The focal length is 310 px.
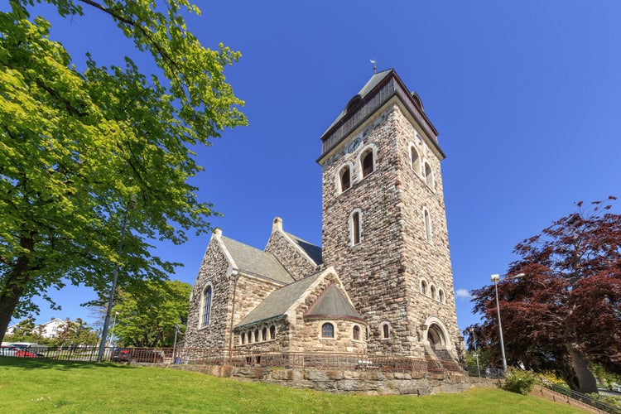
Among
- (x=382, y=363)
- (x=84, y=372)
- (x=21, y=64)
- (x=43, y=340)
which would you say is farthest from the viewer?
(x=43, y=340)

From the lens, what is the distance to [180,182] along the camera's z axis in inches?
518

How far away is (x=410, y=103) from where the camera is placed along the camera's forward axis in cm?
2486

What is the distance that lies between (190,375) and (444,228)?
20.0 meters

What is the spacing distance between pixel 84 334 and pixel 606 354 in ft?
205

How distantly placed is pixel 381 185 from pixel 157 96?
14.9 m

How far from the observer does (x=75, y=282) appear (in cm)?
1428

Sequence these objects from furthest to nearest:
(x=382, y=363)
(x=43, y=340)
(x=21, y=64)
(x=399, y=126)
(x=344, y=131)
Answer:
(x=43, y=340) > (x=344, y=131) > (x=399, y=126) > (x=382, y=363) > (x=21, y=64)

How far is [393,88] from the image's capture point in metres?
23.1

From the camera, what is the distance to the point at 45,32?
916 cm

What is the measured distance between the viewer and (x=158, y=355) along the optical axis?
63.9ft

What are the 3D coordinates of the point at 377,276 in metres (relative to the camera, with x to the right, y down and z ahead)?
(4.19, 4.34, 19.53)

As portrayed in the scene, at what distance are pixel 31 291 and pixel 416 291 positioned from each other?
64.2ft

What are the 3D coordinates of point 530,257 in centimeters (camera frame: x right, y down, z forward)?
(1875, 434, 2683)

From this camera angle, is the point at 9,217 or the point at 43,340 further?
the point at 43,340

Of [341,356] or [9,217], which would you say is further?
[341,356]

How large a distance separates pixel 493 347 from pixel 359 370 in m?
18.4

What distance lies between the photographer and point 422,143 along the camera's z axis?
84.3 feet

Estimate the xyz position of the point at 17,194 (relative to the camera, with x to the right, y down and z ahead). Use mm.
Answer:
(-9596, -421, 10312)

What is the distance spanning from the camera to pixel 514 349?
2488 centimetres

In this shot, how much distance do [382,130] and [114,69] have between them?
17324 millimetres

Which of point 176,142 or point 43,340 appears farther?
point 43,340

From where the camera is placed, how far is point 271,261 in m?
28.3
